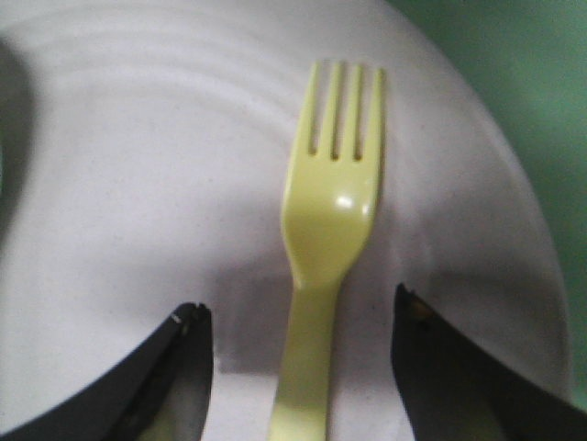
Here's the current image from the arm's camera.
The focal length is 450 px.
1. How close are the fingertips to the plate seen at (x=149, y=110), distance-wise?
76 mm
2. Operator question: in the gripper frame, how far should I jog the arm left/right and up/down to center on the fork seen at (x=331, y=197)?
right: 8 mm and up: 31 mm
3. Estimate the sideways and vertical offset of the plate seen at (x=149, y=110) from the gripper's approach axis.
left: 44 mm and up: 52 mm
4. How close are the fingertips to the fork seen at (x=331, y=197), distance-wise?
37 mm
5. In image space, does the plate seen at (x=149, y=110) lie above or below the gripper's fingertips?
above
